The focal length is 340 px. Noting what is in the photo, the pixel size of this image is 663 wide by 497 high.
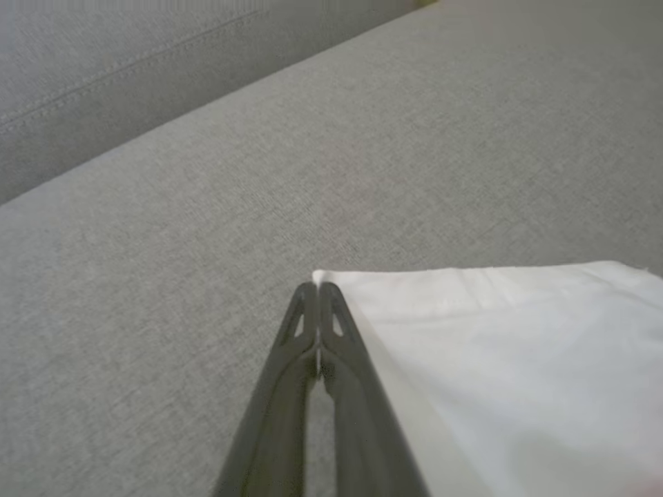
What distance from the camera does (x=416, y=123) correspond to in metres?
0.191

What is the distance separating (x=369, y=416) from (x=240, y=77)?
33.4cm

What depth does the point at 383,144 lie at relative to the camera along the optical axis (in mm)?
183

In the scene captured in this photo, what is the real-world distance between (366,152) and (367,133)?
1.4 cm

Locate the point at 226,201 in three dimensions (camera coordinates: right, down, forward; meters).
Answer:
(-0.051, -0.023, 0.162)

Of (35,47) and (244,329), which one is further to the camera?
(35,47)

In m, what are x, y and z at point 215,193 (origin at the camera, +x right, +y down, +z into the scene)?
(-0.057, -0.027, 0.165)

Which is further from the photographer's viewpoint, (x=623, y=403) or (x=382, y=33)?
(x=382, y=33)

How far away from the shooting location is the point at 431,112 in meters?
0.195

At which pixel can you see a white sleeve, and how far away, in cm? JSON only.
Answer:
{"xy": [530, 359], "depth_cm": 12.2}

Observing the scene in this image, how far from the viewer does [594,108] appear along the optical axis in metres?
0.202

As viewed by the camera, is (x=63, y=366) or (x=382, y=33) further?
(x=382, y=33)

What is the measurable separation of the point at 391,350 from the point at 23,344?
0.483 feet

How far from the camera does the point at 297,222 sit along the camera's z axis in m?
0.157

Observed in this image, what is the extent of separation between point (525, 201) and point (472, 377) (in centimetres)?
9.5

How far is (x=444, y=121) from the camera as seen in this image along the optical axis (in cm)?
19.3

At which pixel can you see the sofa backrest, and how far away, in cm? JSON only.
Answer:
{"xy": [47, 82], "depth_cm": 24.6}

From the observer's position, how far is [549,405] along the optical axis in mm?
113

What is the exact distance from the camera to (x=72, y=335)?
0.128 metres
